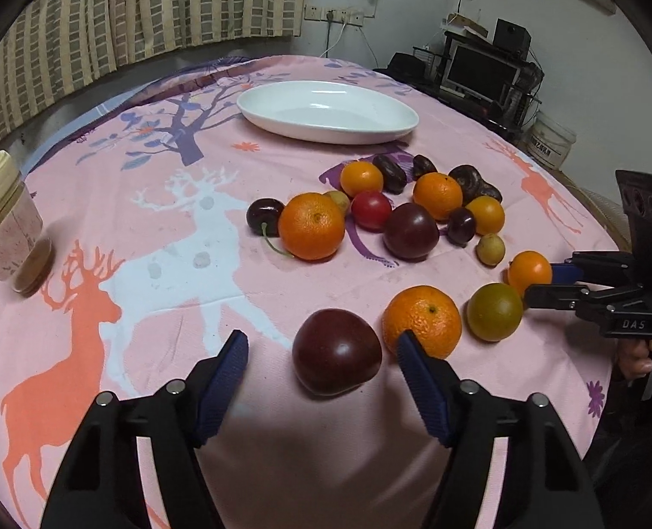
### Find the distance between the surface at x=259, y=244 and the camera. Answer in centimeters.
That's 18 cm.

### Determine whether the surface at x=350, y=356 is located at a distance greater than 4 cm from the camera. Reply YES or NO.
YES

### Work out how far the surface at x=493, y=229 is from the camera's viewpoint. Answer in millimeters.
Around 201 mm.

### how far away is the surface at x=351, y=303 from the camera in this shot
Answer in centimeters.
I'd estimate 16 cm.

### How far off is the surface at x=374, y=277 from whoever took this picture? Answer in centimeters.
Its depth is about 17 cm.

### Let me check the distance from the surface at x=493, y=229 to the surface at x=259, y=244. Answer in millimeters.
roughly 198 mm

